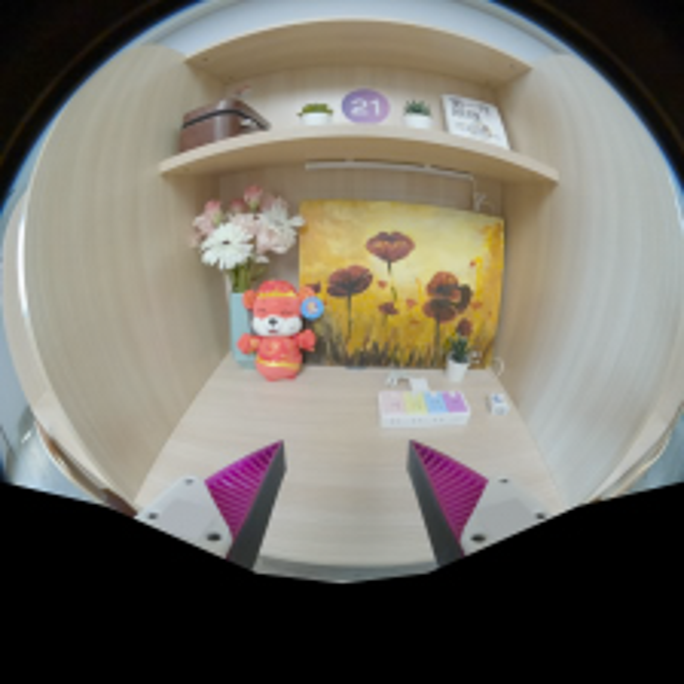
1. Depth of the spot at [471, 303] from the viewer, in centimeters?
I'd say 63.9 centimeters.
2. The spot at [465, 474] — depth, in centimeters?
Looks like 10.4 centimeters.
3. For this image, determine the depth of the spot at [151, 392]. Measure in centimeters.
Approximately 42.9 centimeters.
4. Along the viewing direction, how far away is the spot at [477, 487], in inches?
That's 3.6 inches.
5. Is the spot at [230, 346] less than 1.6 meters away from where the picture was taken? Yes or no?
Yes.
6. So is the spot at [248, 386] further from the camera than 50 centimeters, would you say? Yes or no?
Yes.
